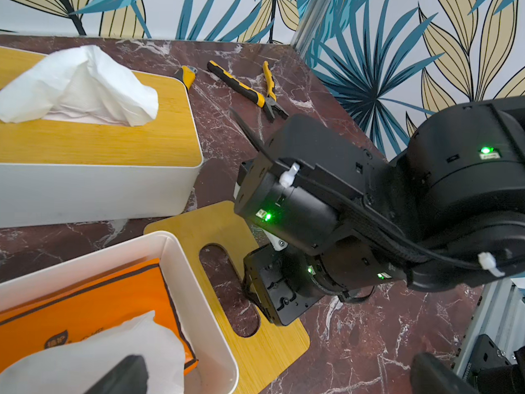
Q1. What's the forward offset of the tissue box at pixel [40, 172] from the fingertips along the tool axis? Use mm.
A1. 146 mm along the approach axis.

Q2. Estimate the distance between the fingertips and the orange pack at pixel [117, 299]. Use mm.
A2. It's 162 mm.

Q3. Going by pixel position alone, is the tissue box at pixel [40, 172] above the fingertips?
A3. Yes.

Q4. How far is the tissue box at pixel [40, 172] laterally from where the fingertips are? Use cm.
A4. Roughly 18.8 cm to the left for the tissue box at pixel [40, 172].

